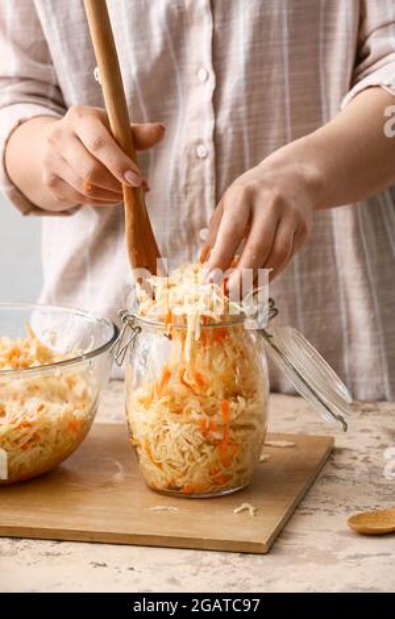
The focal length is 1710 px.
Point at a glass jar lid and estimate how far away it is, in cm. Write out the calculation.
Pixel: (308, 373)
Edges: (270, 328), (346, 430)
Size in the image = sqrt((346 - 270)^2 + (430 - 328)^2) = 127 px
Physical size ≈ 9.3 cm
Distance = focal length * physical size / size in the image = 1710 * 9.3 / 127 = 125.2 cm
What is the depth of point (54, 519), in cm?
118.4
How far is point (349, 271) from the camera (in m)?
1.532
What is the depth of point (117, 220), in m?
1.553
